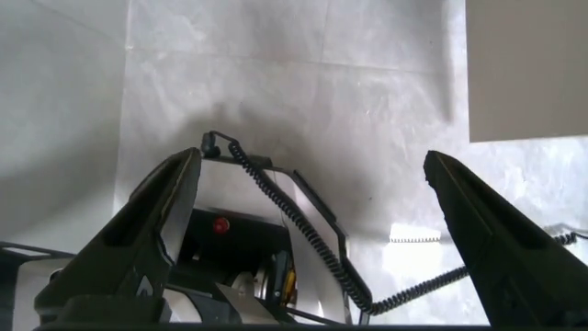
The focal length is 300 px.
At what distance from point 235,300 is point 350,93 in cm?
53.3

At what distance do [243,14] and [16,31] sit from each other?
1.565ft

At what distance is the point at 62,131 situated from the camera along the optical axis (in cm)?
71.9

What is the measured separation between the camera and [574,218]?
65.1cm

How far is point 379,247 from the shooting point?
75.7cm

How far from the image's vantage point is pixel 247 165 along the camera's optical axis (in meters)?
0.533

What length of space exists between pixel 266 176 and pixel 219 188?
0.093 meters

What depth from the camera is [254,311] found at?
16.24 inches

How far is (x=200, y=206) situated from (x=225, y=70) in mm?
411

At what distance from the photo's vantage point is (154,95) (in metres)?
0.856

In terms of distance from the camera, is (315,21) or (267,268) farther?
(315,21)

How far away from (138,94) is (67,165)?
0.261 m

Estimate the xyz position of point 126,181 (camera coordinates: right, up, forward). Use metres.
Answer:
(-0.498, -0.051, 0.907)

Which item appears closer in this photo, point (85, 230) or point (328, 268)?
point (328, 268)

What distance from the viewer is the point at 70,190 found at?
771 mm

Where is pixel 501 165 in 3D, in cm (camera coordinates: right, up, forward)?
(46.9, -0.1, 67.8)

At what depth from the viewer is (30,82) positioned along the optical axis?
2.080ft

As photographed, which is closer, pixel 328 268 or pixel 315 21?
pixel 328 268

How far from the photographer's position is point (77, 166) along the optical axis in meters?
0.780

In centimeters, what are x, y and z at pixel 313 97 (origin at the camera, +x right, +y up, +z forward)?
(5.3, 17.0, 76.3)

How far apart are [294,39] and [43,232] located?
767 millimetres
